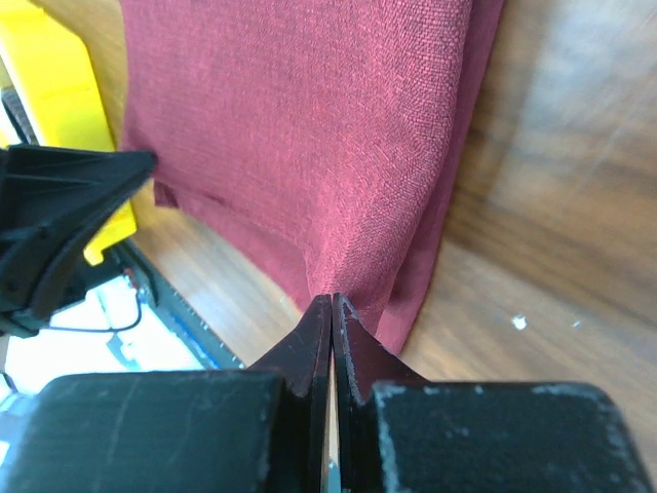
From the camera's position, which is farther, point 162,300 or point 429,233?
point 162,300

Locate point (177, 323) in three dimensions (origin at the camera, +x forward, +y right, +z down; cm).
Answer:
(53.7, -21.3, 9.4)

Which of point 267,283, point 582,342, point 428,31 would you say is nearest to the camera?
point 428,31

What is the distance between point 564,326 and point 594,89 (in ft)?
0.264

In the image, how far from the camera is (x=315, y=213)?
0.197m

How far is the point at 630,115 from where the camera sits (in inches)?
4.05

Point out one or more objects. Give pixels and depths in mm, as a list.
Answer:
- napkin [308,123]: 179 mm

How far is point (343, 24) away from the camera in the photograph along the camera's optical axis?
145 mm

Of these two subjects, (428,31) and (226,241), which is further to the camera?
(226,241)

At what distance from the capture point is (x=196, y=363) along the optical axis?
1.856ft

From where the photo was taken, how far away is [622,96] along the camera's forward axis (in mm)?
102

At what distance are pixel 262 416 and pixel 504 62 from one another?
0.403 feet

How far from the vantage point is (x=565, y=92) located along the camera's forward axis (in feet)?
0.364

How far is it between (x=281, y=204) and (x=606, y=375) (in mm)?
160

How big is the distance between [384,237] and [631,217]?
0.073 metres

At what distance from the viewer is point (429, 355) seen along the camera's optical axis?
205 mm

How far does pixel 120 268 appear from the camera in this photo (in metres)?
0.580

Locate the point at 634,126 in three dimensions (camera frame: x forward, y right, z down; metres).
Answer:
(0.103, 0.077, -0.033)
